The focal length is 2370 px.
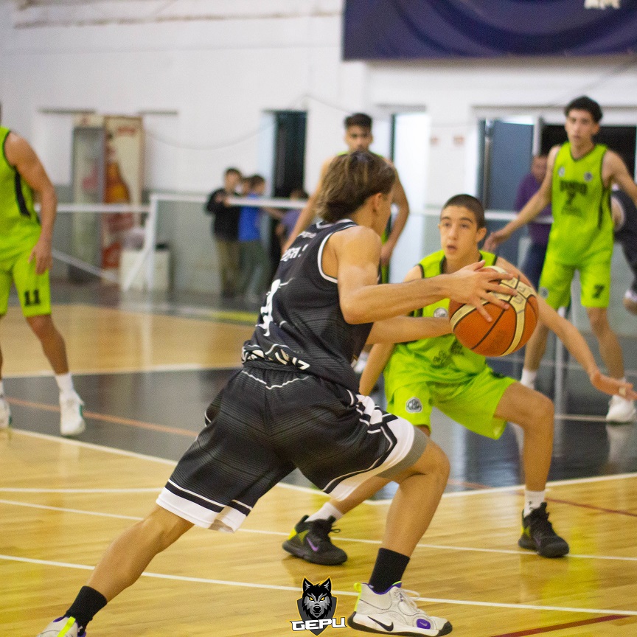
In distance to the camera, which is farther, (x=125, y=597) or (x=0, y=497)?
(x=0, y=497)

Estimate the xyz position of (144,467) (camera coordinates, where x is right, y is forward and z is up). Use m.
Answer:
(-0.87, 11.81, -0.74)

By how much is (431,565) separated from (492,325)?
1.65 meters

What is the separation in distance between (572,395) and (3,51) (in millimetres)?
24381

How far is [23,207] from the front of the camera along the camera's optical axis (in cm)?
1291

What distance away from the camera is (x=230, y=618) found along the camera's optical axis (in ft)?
24.5

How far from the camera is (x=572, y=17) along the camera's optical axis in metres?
26.0

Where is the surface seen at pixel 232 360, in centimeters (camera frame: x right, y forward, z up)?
(-72, 1993, -35)

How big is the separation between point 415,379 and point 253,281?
19409 millimetres

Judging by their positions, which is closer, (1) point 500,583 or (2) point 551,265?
(1) point 500,583

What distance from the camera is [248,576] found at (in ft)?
27.5

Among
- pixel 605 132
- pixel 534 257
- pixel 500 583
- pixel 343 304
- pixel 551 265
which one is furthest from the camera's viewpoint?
pixel 605 132

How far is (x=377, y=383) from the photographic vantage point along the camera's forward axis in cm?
1779

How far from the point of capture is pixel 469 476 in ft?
39.4

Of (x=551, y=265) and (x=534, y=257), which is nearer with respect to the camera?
(x=551, y=265)

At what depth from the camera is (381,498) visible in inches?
431

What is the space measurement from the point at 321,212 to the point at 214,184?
27.8 meters

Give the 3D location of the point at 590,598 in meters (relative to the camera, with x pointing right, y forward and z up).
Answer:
(0.93, 8.10, -0.96)

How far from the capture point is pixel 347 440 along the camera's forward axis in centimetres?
683

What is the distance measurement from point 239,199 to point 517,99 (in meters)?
3.80

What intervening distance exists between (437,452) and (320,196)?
34.1 inches

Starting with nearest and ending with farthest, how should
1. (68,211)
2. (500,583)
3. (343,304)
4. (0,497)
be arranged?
(343,304), (500,583), (0,497), (68,211)

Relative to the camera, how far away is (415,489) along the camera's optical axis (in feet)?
23.7
